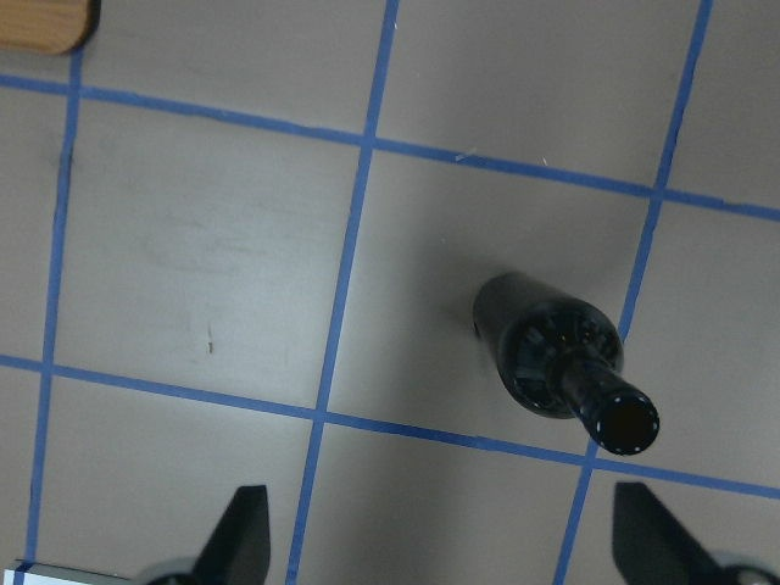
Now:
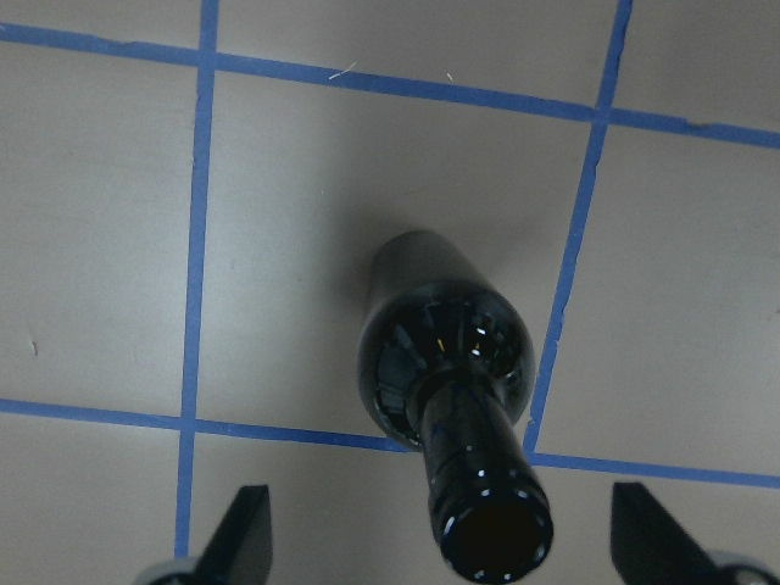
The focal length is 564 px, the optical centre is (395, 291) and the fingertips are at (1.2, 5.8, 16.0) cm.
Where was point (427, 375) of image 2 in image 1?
[556, 357]
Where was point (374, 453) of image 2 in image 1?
[462, 450]
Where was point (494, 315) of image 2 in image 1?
[597, 321]
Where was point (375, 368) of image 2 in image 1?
[514, 355]
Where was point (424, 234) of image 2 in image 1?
[520, 275]
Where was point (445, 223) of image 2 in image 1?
[535, 268]
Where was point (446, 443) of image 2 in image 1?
[586, 382]
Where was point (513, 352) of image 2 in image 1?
[611, 351]
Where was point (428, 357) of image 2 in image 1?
[556, 346]
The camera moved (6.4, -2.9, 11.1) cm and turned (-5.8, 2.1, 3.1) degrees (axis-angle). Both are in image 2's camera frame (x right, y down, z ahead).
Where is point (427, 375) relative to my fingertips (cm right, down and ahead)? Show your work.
Same point in image 1: (556, 357)
Lens distortion: small
Corrected for the turn = (556, 357) rotated by (5.8, -2.1, -3.1) degrees = (535, 291)
Disparity in x = 535 - 427 = 108 px
Pixels from centre = 535 - 395 = 140 px
Depth = (focal length * move right - pixels from centre * move ahead) / disparity = (564 * 6.4 - 140 * 11.1) / 108 = (3609.6 - 1554) / 108 = 2055.6 / 108 = 19.0 cm
Right of the camera = (x - centre x) * depth / focal length = (427 - 395) * 19.0 / 564 = 1.1 cm
Down from the camera = (y - centre y) * depth / focal length = (375 - 291) * 19.0 / 564 = 2.8 cm
Offset = (right, down, depth) - fingertips = (1.1, 2.8, 19.0) - (1.2, 5.8, 16.0) = (-0.1, -3.0, 3.0) cm
Between the fingers? no
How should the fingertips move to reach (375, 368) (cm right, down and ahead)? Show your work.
Same point in image 1: (514, 355)
Lens distortion: small
Corrected for the turn = (514, 355) rotated by (5.8, -2.1, -3.1) degrees = (494, 292)
Disparity in x = 494 - 375 = 119 px
Pixels from centre = 494 - 395 = 99 px
Depth = (focal length * move right - pixels from centre * move ahead) / disparity = (564 * 6.4 - 99 * 11.1) / 119 = (3609.6 - 1098.9) / 119 = 2510.7 / 119 = 21.1 cm
Right of the camera = (x - centre x) * depth / focal length = (375 - 395) * 21.1 / 564 = -0.7 cm
Down from the camera = (y - centre y) * depth / focal length = (368 - 291) * 21.1 / 564 = 2.9 cm
Offset = (right, down, depth) - fingertips = (-0.7, 2.9, 21.1) - (1.2, 5.8, 16.0) = (-1.9, -2.9, 5.1) cm
Between the fingers? no
